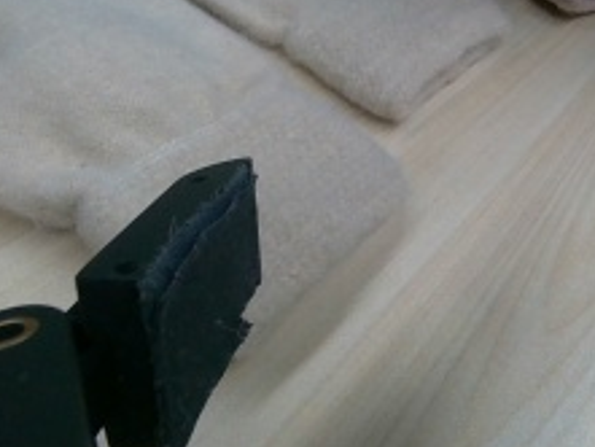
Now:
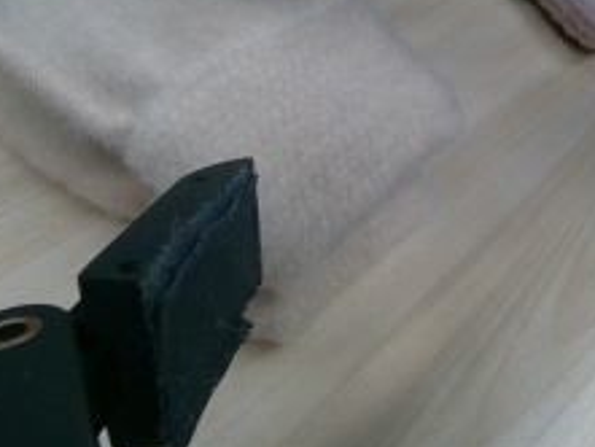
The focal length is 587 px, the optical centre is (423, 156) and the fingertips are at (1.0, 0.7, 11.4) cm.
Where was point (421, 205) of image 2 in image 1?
[391, 192]
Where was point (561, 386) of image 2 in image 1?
[553, 381]
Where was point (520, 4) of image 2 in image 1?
out of view
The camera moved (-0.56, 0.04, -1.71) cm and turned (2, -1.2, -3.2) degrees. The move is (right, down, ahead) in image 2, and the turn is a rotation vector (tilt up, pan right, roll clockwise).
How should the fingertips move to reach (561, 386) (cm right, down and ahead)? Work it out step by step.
Same point in image 1: (553, 381)
Lens distortion: small
With the camera's turn undone = (553, 381) rotated by (-2, 1.2, 3.2) degrees = (554, 413)
Shift in y = 413 - 386 = 27 px
Pixels from centre = 413 - 156 = 257 px
Depth = (focal length · move down - pixels from centre · move ahead) / shift = (587 · 0.04 - 257 · (-1.71)) / 27 = (23.48 - (-439.47)) / 27 = 462.95 / 27 = 17.1 cm
Right of the camera = (x - centre x) · depth / focal length = (561 - 423) · 17.1 / 587 = 4.0 cm
Down from the camera = (y - centre y) · depth / focal length = (386 - 156) · 17.1 / 587 = 6.7 cm
From the fingertips = (right, down, depth) - fingertips = (4.0, 6.7, 17.1) - (1.0, 0.7, 11.4) = (3.0, 6.0, 5.7) cm
Between the fingers? no
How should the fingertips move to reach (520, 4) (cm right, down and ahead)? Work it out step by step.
Same point in image 1: out of view, so can't triangulate
Estimated depth ≈ 28.8 cm
Right of the camera = (x - centre x) · depth / focal length = (520 - 423) · 28.8 / 587 = 4.8 cm
Down from the camera = (y - centre y) · depth / focal length = (4 - 156) · 28.8 / 587 = -7.5 cm
From the fingertips = (right, down, depth) - fingertips = (4.8, -7.5, 28.8) - (1.0, 0.7, 11.4) = (3.8, -8.2, 17.4) cm
Between the fingers? no
